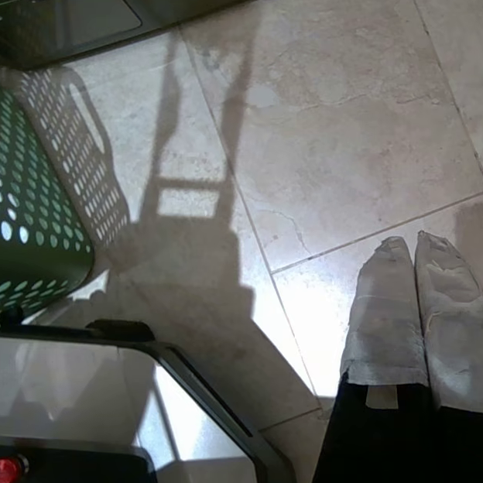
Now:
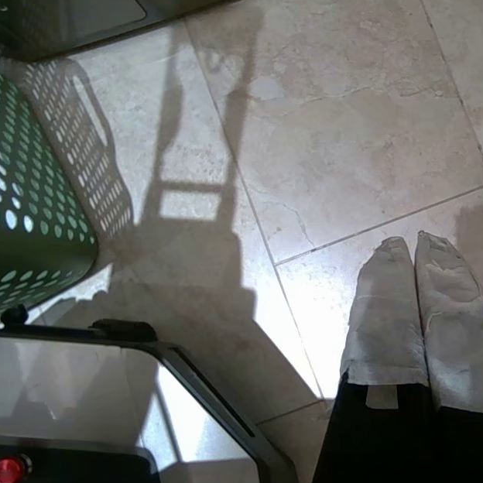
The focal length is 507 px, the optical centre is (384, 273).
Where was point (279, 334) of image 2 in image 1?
[276, 342]
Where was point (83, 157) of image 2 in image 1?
[79, 165]
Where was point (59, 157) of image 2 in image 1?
[55, 166]
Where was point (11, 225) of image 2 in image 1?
[7, 237]
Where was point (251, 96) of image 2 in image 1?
[247, 103]
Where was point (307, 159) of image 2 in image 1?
[304, 167]
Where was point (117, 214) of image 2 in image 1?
[113, 222]
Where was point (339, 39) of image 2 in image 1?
[335, 47]
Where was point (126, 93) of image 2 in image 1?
[122, 100]
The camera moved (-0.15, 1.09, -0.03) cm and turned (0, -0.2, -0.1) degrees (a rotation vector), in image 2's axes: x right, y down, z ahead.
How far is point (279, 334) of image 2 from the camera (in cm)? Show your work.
Match in image 1: (276, 342)
Lens distortion: small
With the camera's turn undone = (276, 342) rotated by (0, 0.2, 0.1) degrees = (278, 342)
Shift in y = 342 - 334 = 8 px, too small to triangulate
Depth: about 69.0 cm
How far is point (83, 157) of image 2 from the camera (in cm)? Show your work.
Match in image 1: (79, 165)
Lens distortion: too large to triangulate
Depth: about 68.7 cm
